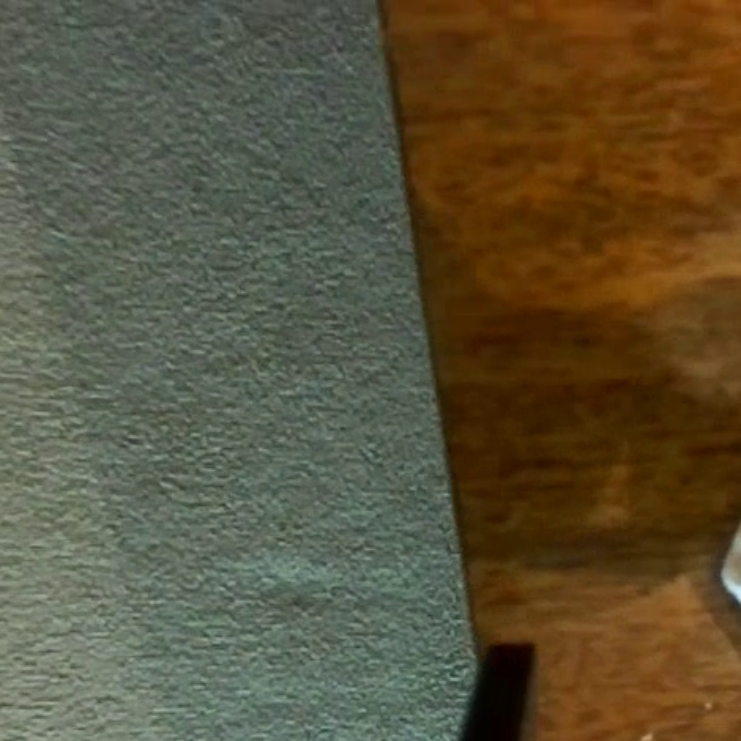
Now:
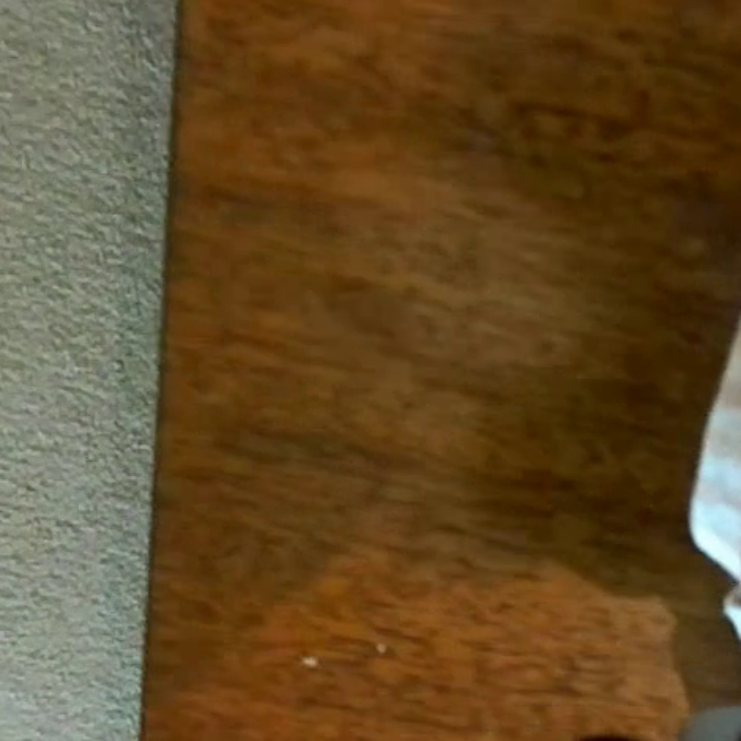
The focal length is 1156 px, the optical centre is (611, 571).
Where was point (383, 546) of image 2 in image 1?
[691, 611]
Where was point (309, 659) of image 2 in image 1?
[646, 736]
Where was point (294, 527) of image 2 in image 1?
[604, 619]
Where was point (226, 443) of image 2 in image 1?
[529, 563]
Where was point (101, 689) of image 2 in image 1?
out of view
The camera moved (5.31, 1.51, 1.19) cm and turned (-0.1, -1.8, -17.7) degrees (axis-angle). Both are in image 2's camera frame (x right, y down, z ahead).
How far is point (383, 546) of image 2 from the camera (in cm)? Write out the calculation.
Match in image 1: (691, 611)
Lens distortion: small
With the camera's turn undone = (691, 611) rotated by (0.1, 1.8, 17.7) degrees = (711, 637)
Parallax in x = 711 - 383 = 328 px
Pixels from centre = 711 - 611 = 100 px
Depth = (focal length × move right - pixels from centre × move ahead) / parallax = (1156 × 5.31 - 100 × 1.19) / 328 = (6138.36 - 119) / 328 = 6019.36 / 328 = 18.4 cm
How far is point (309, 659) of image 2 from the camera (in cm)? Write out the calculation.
Match in image 1: (646, 736)
Lens distortion: small
With the camera's turn undone = (646, 736) rotated by (0.1, 1.8, 17.7) degrees = (630, 742)
Parallax in x = 630 - 309 = 321 px
Pixels from centre = 630 - 611 = 19 px
Depth = (focal length × move right - pixels from centre × move ahead) / parallax = (1156 × 5.31 - 19 × 1.19) / 321 = (6138.36 - 22.61) / 321 = 6115.75 / 321 = 19.1 cm
